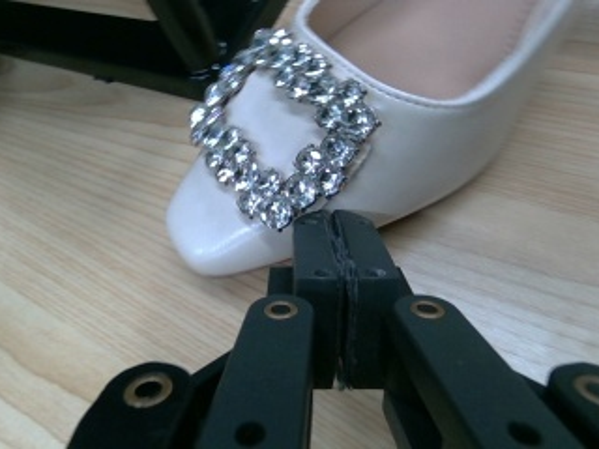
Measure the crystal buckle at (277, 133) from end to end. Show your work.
Physical size ≈ 4.1 cm
Edge pixels: (235, 190), (329, 65)
Apparent size = sqrt((329 - 235)^2 + (190 - 65)^2) = 156 px
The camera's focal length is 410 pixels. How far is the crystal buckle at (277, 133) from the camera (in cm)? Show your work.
Depth = focal length * physical size / apparent size = 410 * 4.1 / 156 = 10.8 cm
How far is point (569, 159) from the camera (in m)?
0.125
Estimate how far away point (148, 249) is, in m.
0.149
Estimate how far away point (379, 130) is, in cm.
10.1
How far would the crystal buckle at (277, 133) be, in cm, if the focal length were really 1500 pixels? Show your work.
Depth = focal length * physical size / apparent size = 1500 * 4.1 / 156 = 39.4 cm
